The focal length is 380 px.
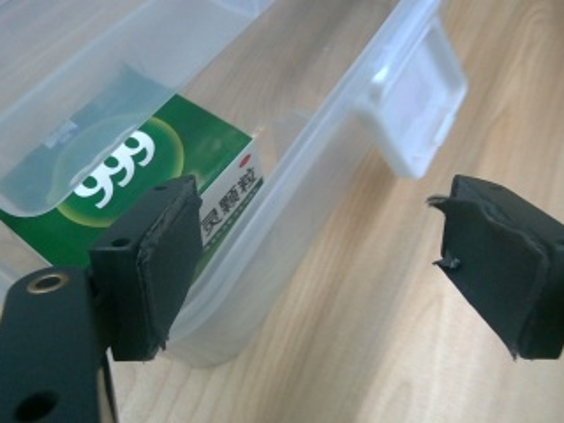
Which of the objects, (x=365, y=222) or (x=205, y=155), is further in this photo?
(x=365, y=222)

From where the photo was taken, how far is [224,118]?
10.65 inches

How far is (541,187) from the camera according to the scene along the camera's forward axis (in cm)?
22.7

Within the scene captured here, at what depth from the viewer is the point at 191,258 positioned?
9.9 cm

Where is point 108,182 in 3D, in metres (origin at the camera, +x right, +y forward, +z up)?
(-0.069, 0.156, 0.012)

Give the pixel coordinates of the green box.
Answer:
[136,187]

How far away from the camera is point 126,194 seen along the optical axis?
0.152 m

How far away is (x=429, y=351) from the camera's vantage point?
0.190 m

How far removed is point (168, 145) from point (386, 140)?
0.095 meters

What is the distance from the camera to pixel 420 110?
0.611ft

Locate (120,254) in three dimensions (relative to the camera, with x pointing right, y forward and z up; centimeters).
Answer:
(-3.0, 7.2, -0.8)

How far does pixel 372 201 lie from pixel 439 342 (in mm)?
87

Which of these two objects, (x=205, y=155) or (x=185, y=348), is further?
(x=185, y=348)

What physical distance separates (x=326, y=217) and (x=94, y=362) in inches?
7.18

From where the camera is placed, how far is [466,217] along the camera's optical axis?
91 mm

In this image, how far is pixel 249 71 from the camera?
0.291 meters

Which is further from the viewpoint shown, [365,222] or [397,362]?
[365,222]

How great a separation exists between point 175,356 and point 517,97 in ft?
0.908
